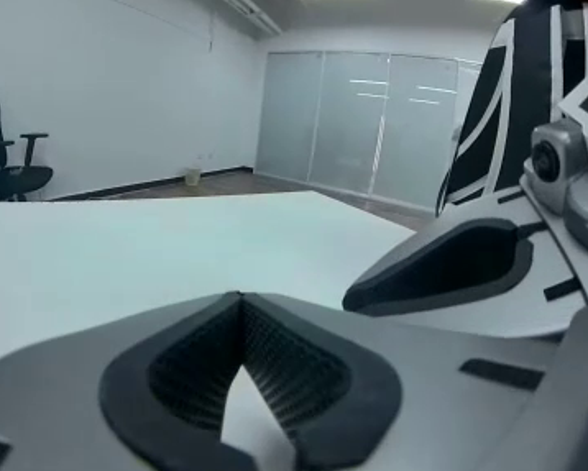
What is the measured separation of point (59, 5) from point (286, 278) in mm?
2675

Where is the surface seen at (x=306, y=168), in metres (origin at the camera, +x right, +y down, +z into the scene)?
(0.236, -1.156, 4.232)

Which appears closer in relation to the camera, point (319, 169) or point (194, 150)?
point (194, 150)

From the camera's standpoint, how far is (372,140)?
370.7cm

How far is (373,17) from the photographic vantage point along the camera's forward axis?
9.684 feet

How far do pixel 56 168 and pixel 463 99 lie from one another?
201.68 inches

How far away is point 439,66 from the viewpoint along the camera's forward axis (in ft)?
9.814

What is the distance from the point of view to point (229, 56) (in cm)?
307.3

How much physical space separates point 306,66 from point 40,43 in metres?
3.740

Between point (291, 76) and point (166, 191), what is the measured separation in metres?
2.869

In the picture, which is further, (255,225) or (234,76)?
(234,76)

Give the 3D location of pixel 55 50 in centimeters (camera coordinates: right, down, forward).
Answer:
(-192.0, -144.5, 104.3)

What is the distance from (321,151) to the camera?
4.038 meters

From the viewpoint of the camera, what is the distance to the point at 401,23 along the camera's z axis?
2886mm

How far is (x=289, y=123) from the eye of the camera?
13.186ft

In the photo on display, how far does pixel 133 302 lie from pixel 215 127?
3804 millimetres

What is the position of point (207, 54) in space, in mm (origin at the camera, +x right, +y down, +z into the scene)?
(-1119, -2480, 2672)

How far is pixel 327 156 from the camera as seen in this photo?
4.033 m

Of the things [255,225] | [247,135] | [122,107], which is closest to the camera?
[255,225]

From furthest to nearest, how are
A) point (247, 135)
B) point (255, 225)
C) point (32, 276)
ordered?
point (247, 135), point (255, 225), point (32, 276)

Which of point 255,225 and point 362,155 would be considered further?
point 362,155

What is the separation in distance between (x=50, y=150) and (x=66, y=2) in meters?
1.356

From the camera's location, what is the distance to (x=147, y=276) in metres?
0.246
